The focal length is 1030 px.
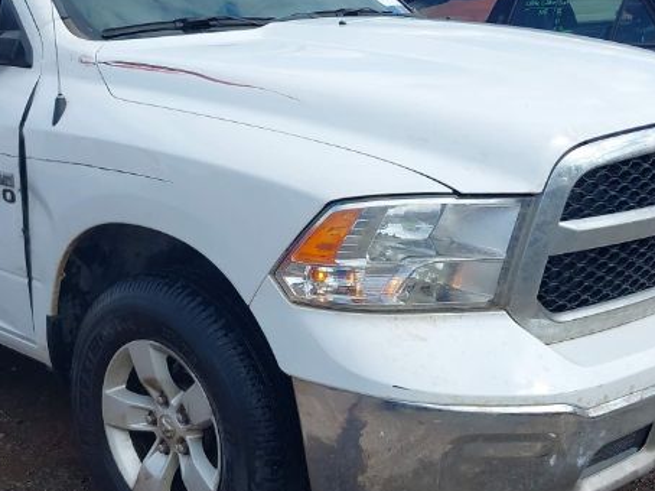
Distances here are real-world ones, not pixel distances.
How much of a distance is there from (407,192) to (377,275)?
19 cm

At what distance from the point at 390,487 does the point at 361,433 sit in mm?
150

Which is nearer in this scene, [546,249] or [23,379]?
[546,249]

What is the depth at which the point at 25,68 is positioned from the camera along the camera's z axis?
3.14 m

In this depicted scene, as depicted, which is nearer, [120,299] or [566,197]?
[566,197]

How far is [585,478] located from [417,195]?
0.76 m

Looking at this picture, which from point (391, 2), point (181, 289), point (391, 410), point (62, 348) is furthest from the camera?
point (391, 2)

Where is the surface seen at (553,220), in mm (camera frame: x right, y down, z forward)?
(490, -56, 2323)

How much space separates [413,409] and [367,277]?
0.30m

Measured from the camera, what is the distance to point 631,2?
211 inches

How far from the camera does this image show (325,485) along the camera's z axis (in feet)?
7.79

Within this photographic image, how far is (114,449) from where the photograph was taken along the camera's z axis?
295 cm

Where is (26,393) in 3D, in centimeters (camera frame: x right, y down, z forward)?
(-126, 62, 423)

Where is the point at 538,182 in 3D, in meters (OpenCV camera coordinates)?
(0.46, -0.14, 2.30)

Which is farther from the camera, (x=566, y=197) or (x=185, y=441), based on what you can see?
(x=185, y=441)

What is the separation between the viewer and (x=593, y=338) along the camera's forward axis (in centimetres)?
246

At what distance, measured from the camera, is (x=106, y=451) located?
2967 millimetres

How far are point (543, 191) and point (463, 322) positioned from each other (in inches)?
13.1

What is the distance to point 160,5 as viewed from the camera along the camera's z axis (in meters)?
3.34

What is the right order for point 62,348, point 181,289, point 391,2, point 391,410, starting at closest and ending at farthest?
point 391,410
point 181,289
point 62,348
point 391,2

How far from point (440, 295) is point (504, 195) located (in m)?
0.26

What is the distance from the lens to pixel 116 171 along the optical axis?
2.73m

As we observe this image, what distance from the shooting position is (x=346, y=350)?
7.38ft
